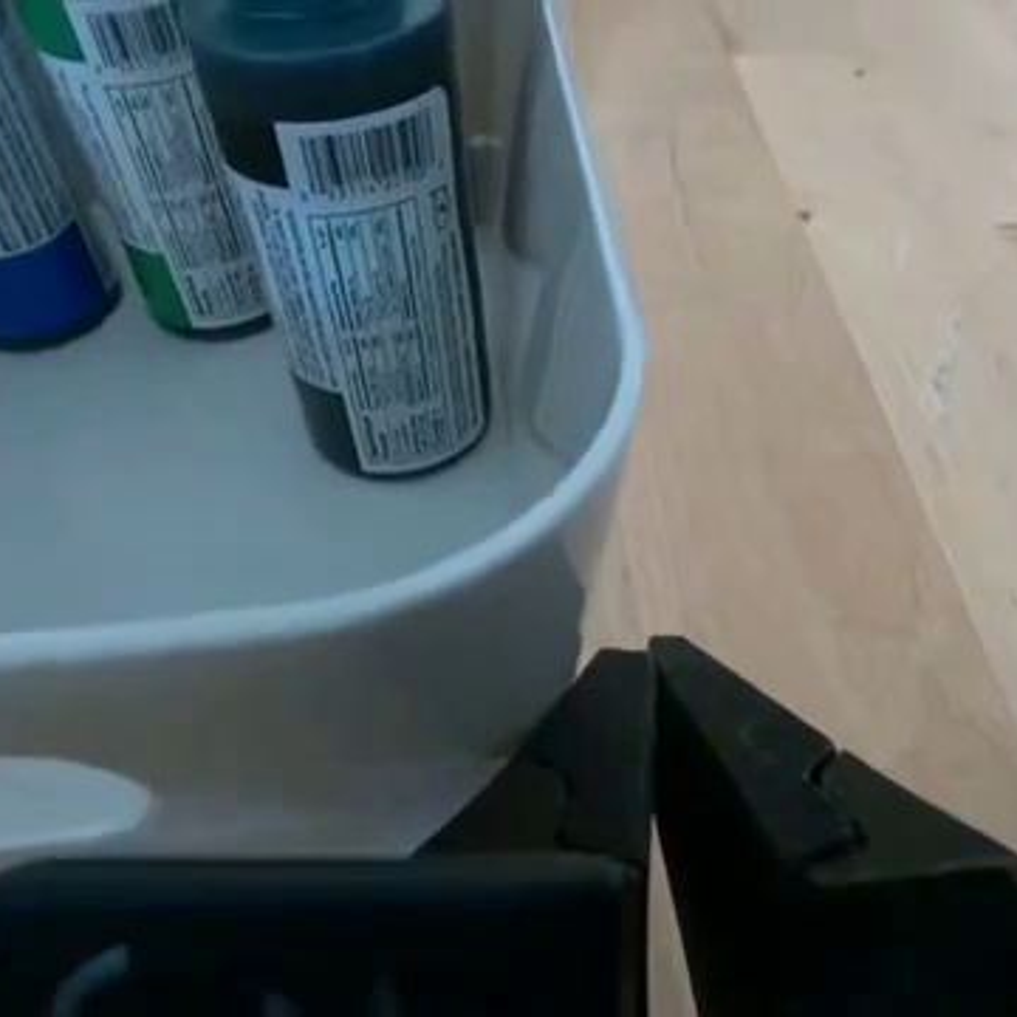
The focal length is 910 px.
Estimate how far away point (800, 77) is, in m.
0.28
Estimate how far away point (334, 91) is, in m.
0.12
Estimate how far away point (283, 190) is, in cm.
12.5
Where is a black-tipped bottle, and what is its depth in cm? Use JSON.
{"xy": [331, 97], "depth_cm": 11.5}
